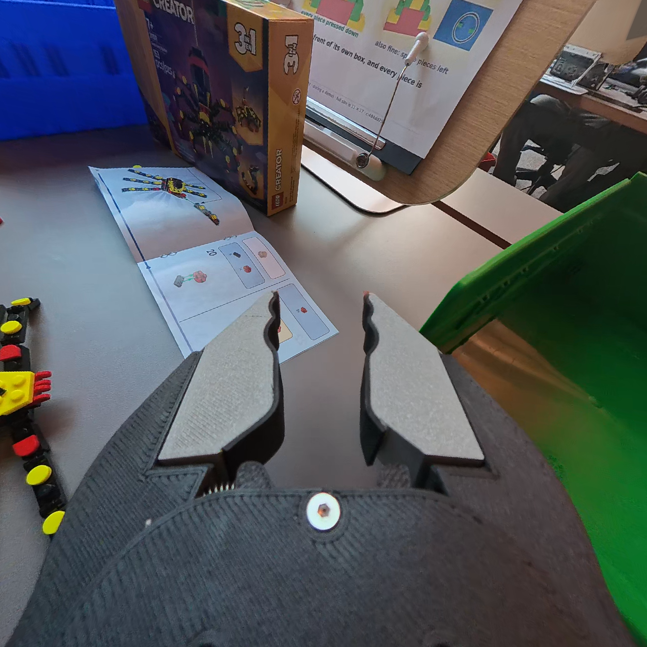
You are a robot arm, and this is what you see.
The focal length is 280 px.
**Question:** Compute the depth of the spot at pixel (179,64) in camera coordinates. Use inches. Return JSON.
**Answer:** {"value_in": 9.2}

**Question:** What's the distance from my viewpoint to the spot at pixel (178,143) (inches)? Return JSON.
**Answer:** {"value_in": 11.9}

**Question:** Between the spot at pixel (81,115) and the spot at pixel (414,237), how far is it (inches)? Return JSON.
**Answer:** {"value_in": 15.3}

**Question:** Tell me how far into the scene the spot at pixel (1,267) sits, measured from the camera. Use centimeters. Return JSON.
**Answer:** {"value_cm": 19.6}

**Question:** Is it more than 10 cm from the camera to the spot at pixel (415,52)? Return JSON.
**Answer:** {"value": true}

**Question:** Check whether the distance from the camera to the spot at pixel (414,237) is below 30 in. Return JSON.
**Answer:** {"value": true}

